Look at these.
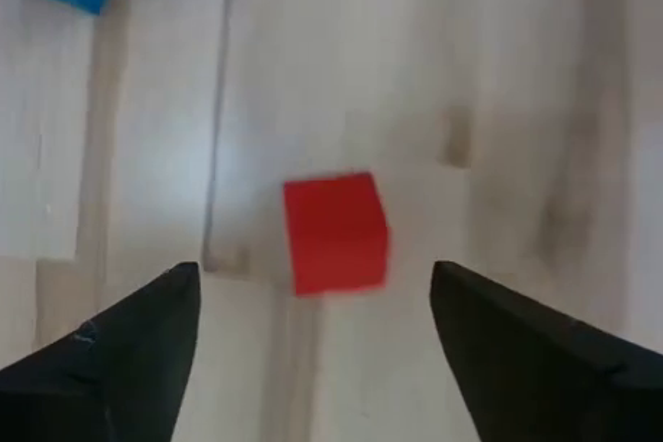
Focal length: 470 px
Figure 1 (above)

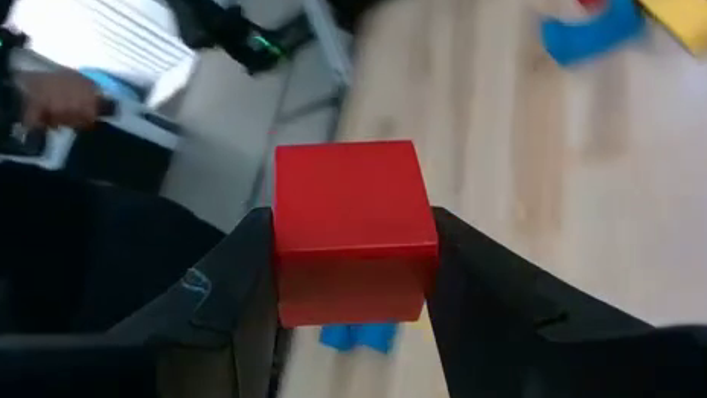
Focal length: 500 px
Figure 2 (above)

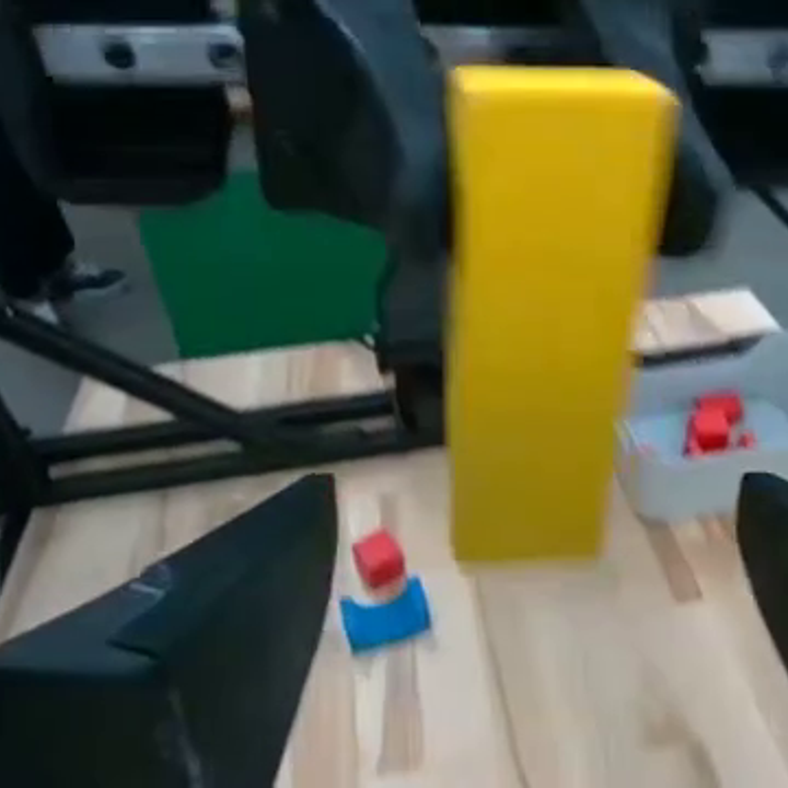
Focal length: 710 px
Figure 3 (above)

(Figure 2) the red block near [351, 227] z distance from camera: 9.0 centimeters.
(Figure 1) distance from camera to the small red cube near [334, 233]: 14.9 centimeters.
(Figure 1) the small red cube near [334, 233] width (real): 3.3 centimeters.
